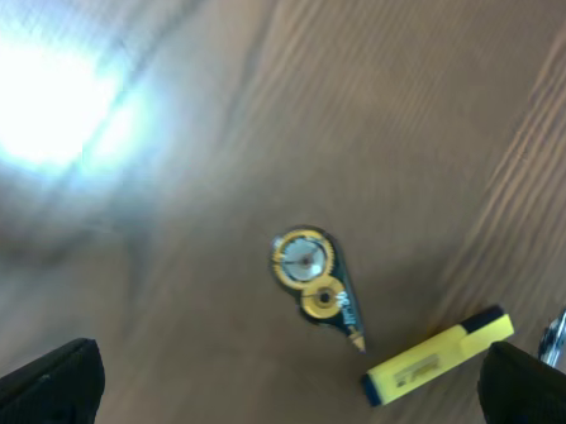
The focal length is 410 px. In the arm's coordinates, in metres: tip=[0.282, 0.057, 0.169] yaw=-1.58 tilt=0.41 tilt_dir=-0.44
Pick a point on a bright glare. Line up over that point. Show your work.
Bright glare: pixel (24, 89)
Spot straight below the gripper: (237, 245)
Gap right in the picture ≈ -0.128 m
Gap up in the picture ≈ 0.097 m
Picture right, in the arm's axes = (cos(yaw), sin(yaw)) = (cos(-1.58), sin(-1.58)) = (-0.009, -1.000)
Picture up, in the arm's axes = (-sin(yaw), cos(yaw)) = (1.000, -0.009)
Move = gap right * picture right + gap up * picture up = -0.128 * (-0.009, -1.000) + 0.097 * (1.000, -0.009) = (0.098, 0.127) m
Goal = tip + move = (0.282, 0.057) + (0.098, 0.127) = (0.380, 0.184) m
Distance to move = sqrt(0.098^2 + 0.127^2) = 0.160 m
Already lined up (within 0.02 m)? 0.160 >= 0.02, so no
